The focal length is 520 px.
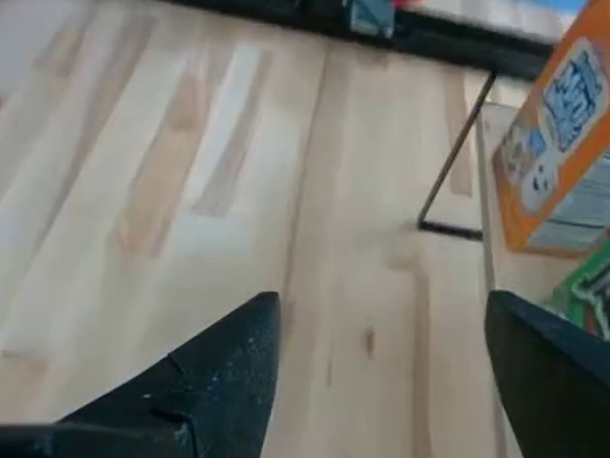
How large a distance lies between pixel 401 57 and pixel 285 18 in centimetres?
14.2

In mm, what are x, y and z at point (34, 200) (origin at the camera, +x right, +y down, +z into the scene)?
(-217, -23, 431)

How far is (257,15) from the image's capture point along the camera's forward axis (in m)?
0.600

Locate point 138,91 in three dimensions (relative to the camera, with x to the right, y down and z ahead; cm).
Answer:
(-16.1, -13.5, 51.8)

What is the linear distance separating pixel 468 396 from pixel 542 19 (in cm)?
57.4

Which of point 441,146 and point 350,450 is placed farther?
point 441,146

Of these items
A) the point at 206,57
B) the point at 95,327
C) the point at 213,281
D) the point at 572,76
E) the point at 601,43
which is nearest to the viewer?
the point at 601,43

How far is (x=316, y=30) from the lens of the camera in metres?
0.605

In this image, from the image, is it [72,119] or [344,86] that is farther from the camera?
[344,86]

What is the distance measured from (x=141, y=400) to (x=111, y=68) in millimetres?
529

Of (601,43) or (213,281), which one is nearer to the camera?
(601,43)

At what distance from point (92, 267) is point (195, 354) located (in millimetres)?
357

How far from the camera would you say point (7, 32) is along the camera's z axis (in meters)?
0.542

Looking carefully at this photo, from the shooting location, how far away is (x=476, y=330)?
1.345 feet

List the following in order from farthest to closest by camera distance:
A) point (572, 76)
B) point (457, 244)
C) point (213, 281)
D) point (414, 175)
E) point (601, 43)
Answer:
point (414, 175) → point (457, 244) → point (213, 281) → point (572, 76) → point (601, 43)

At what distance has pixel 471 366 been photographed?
0.391m

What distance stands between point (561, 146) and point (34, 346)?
1.158 feet

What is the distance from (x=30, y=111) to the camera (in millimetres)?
485

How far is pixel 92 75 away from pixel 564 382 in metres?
0.541

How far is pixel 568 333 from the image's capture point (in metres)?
0.080

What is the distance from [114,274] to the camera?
40.2 centimetres

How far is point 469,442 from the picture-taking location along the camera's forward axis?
358mm

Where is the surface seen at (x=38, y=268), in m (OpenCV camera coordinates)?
(-0.196, 0.029, 0.397)
